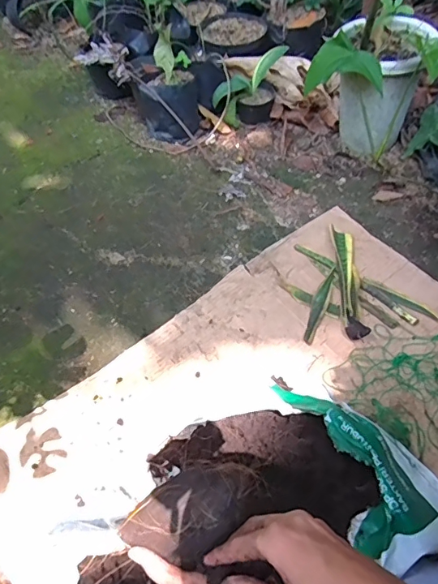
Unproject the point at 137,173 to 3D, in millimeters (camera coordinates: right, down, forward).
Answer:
(-185, -270, 1042)

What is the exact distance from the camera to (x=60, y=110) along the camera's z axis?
122.4 centimetres

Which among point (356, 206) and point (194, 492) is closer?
point (194, 492)

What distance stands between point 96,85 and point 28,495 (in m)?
1.047

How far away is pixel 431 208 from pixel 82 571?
2.793ft

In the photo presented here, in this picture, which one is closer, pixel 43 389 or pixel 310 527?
pixel 310 527

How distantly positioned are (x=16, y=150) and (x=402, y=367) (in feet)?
3.260

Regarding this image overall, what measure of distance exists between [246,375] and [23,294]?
450 mm

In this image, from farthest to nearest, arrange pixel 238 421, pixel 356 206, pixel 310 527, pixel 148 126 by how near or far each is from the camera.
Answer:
pixel 148 126 → pixel 356 206 → pixel 238 421 → pixel 310 527

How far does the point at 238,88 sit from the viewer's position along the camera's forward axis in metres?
1.049

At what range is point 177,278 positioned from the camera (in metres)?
0.847

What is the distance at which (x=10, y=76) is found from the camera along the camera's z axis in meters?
1.329

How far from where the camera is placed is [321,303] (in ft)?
2.559

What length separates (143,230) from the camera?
36.74 inches

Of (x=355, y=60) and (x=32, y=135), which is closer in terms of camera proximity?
(x=355, y=60)

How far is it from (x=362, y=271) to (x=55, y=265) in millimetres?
586

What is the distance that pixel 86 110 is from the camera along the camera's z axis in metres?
1.209

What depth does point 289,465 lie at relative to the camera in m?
0.591

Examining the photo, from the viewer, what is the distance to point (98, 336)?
2.617 ft

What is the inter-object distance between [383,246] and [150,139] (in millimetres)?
601

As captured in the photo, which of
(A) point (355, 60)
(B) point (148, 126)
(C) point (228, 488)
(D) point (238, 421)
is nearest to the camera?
(C) point (228, 488)

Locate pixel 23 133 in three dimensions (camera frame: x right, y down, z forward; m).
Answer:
(-0.495, -0.402, 1.162)

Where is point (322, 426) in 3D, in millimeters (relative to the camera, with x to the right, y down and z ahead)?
(140, 182, 622)
